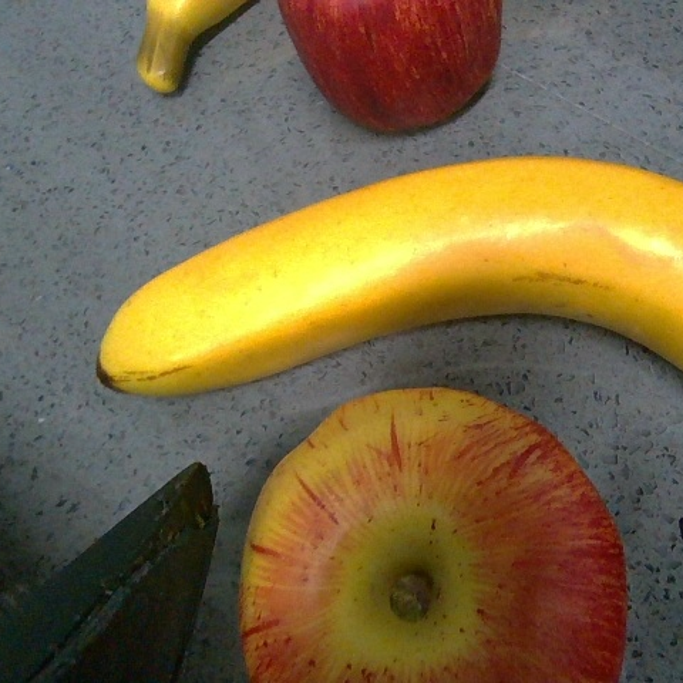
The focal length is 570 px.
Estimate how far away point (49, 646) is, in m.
0.061
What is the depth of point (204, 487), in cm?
8.9
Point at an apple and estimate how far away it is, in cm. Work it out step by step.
Location: (434, 548)
Opposite edges: (248, 535), (618, 535)
Size in pixels = 618 - 248 = 370 px
True size: about 6.0 cm
Depth = focal length * true size / size in pixels = 570 * 6.0 / 370 = 9.2 cm
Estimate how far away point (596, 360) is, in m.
0.159
